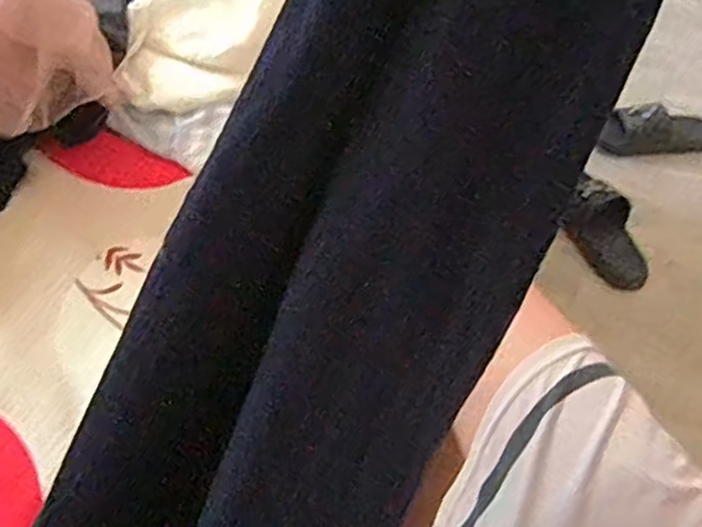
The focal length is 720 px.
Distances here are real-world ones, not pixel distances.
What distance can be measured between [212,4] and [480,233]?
1.564 ft

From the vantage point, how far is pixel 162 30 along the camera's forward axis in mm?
801

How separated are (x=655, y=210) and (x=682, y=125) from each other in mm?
254

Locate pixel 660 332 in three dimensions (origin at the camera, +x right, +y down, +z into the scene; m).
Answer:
(0.536, 0.120, 1.341)

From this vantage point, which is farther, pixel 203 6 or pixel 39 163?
pixel 203 6

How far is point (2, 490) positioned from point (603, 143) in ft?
4.53

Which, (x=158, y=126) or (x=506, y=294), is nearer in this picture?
(x=506, y=294)

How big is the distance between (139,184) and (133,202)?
0.03m

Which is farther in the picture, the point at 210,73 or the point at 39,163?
the point at 210,73

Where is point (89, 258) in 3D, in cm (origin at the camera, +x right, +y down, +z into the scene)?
(-24.5, -0.5, 65.8)

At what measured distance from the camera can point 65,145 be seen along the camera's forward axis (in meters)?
0.73

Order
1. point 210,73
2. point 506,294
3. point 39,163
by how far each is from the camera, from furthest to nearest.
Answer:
point 210,73, point 39,163, point 506,294

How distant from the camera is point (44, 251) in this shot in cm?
65.8

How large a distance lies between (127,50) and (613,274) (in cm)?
95.4

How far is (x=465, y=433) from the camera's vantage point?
64.4cm

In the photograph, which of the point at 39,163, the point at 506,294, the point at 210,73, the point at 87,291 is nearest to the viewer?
the point at 506,294

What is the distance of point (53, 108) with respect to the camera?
2.129ft

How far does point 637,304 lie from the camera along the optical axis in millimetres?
1368

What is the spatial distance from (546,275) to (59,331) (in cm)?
97.7

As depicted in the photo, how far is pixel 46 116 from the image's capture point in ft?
2.12

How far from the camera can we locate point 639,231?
4.829 feet

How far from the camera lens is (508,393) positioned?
583mm

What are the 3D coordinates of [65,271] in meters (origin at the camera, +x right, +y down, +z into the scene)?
(-0.264, 0.007, 0.646)
